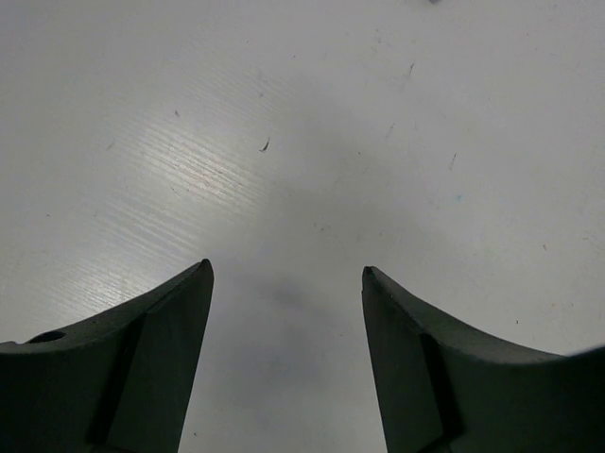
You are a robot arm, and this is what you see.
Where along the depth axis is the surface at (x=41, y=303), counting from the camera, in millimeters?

approximately 254 mm

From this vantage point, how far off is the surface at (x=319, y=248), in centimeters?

approximately 29.7 cm

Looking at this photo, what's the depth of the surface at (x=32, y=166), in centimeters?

approximately 25.2 cm

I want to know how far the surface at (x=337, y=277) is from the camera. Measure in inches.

approximately 11.8 in

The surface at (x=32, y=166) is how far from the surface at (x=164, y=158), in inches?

approximately 3.4 in

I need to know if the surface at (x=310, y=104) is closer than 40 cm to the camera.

yes

